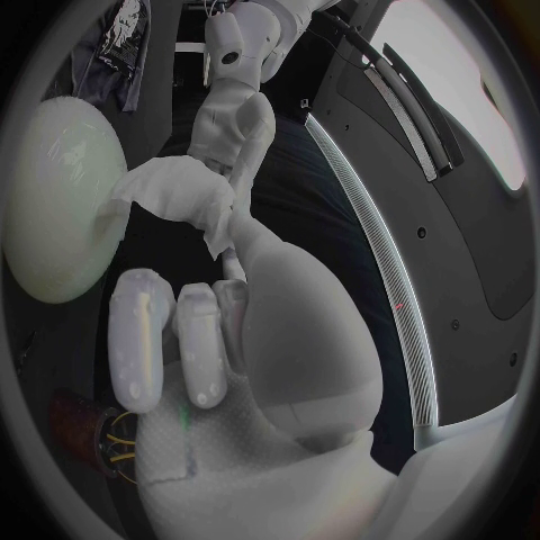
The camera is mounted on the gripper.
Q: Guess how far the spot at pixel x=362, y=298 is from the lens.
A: 99.8 cm.
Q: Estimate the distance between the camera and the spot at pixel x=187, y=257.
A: 60.3 cm.
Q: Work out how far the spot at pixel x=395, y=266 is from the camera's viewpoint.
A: 109.9 cm.
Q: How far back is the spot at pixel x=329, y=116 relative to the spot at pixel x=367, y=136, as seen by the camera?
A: 49.9 cm.
